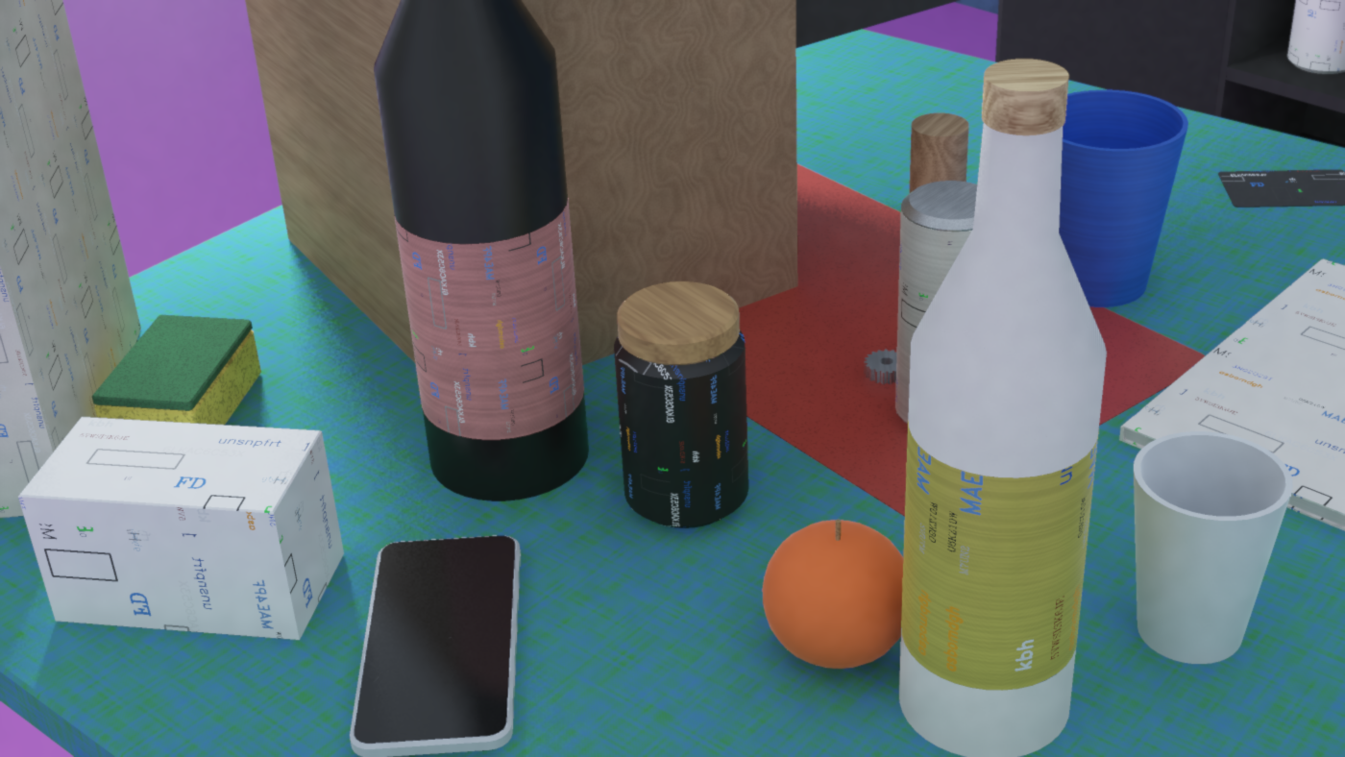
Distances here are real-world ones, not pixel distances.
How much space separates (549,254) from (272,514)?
188 millimetres

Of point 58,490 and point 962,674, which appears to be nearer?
point 962,674

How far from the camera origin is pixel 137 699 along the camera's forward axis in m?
0.818

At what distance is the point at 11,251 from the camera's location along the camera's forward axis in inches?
34.69

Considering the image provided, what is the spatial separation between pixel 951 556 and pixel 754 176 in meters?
0.402

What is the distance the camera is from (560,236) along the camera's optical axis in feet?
2.896

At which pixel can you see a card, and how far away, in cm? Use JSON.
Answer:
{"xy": [1284, 187], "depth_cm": 120.4}

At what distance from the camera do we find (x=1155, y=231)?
1.058 metres

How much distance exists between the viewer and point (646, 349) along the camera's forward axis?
2.801ft

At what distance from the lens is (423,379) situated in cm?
92.2

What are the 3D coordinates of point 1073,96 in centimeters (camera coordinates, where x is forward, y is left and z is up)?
(107.9, -24.6, 17.3)

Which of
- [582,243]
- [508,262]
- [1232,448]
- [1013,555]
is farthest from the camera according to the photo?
[582,243]

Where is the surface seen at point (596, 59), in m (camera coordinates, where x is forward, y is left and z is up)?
(0.959, 0.042, 0.174)

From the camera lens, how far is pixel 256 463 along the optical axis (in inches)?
33.11

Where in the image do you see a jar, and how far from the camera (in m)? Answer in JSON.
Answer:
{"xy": [682, 403], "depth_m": 0.863}

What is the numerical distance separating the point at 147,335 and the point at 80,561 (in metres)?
0.217

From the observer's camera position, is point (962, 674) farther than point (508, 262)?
No

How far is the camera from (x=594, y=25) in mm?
949

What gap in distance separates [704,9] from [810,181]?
0.281 meters
